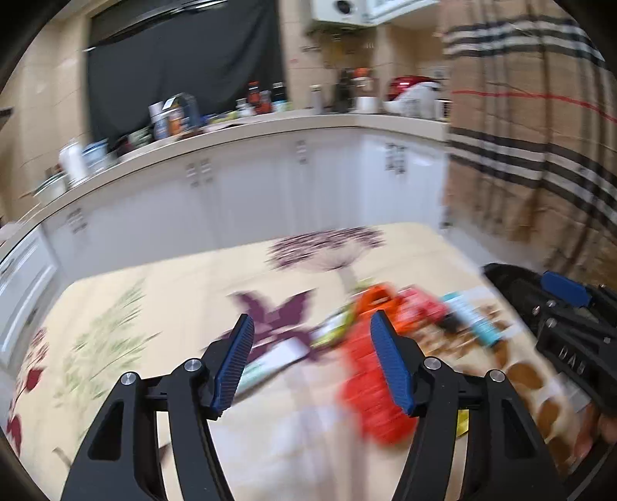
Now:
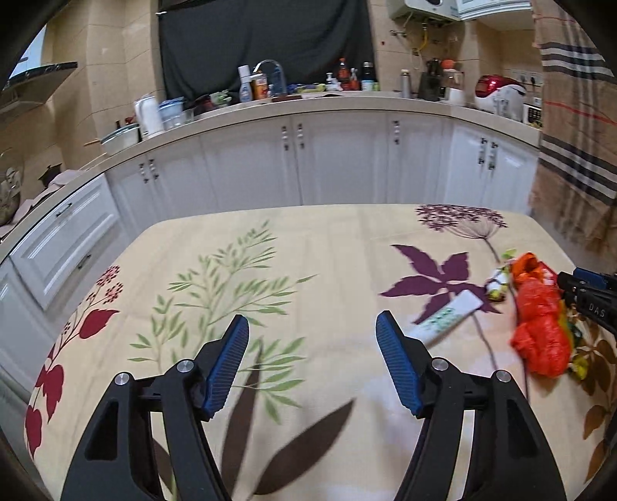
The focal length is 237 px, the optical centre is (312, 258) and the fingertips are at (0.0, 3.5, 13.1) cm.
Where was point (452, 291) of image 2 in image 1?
[275, 341]
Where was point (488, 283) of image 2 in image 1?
[320, 327]
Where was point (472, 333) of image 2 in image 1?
[286, 388]
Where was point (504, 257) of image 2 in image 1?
[355, 290]
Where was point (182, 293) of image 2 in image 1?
[81, 351]
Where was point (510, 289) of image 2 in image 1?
[349, 331]
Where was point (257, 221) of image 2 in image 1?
[136, 279]
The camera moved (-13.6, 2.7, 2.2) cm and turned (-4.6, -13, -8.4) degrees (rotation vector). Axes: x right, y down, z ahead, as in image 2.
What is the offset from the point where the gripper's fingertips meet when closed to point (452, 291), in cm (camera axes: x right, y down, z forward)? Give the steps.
In image 1: (275, 341)
Lens distortion: too large to triangulate
Depth by eye ≈ 20.8 cm
Right of the camera ≈ 14.3 cm
Down from the camera ≈ 3.3 cm
From the fingertips = (right, down, depth) - fingertips = (14.3, 3.3, 20.8) - (0.0, 3.5, 13.1) = (14.3, -0.2, 7.7) cm
If I closed now, would that point be between the fingertips? no
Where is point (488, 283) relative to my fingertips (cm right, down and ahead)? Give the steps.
In image 1: (320, 327)
Lens distortion: too large to triangulate
Depth by eye ≈ 19.4 cm
Right of the camera ≈ 18.1 cm
Down from the camera ≈ 2.5 cm
From the fingertips = (right, down, depth) - fingertips = (18.1, 2.5, 19.4) - (0.0, 3.5, 13.1) = (18.1, -1.0, 6.3) cm
If I closed now, would that point be between the fingertips? no
